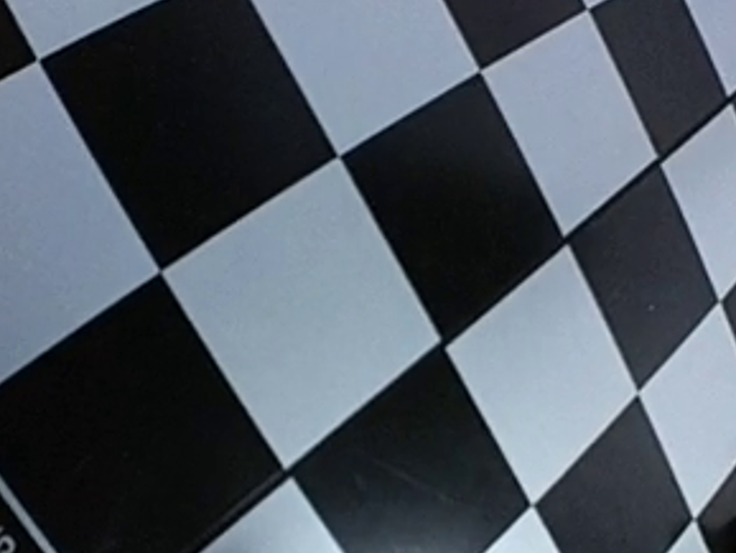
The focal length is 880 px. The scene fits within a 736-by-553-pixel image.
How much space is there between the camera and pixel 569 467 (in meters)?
0.14

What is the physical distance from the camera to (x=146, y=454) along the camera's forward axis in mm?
108

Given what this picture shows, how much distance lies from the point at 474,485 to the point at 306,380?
3.4cm

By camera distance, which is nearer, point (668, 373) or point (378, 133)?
point (378, 133)

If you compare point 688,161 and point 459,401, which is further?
point 688,161

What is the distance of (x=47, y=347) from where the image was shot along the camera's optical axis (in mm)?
102

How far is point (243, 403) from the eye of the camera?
0.12m

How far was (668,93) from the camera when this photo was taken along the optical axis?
0.544 feet

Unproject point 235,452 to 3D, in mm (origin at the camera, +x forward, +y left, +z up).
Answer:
(114, 18, -23)

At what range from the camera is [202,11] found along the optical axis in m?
0.12

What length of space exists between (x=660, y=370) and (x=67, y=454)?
0.11 m

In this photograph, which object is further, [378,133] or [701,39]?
[701,39]

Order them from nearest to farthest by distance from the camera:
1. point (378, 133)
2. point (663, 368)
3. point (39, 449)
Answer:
point (39, 449) < point (378, 133) < point (663, 368)

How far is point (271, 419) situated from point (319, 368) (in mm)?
10

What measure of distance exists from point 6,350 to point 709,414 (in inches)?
5.17

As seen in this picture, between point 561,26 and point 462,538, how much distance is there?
0.09m

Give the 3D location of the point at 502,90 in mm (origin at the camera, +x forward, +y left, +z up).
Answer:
(142, -22, 31)

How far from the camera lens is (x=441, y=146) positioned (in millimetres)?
135

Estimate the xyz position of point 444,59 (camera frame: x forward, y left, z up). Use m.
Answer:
(0.137, -0.012, 0.035)

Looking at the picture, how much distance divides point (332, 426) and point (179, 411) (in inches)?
0.89

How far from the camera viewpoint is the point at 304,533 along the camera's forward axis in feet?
0.39

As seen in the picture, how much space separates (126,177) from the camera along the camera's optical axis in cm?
10.9

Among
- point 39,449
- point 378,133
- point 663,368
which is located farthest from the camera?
point 663,368
